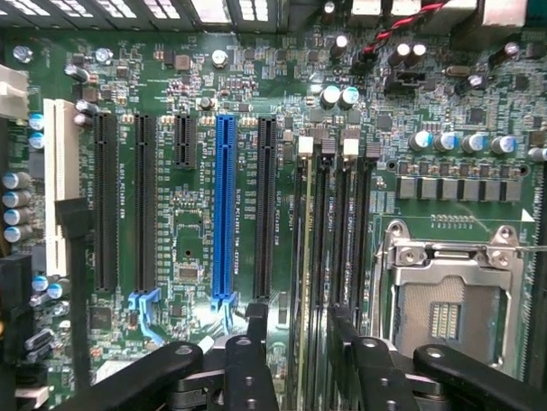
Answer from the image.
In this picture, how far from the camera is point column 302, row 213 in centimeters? Approx. 18.3 cm.
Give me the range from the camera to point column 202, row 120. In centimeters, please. Approx. 18.1 cm.
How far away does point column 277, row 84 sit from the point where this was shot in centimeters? Approx. 18.0 cm.
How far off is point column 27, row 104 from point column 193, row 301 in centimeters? Approx. 13.4 cm.
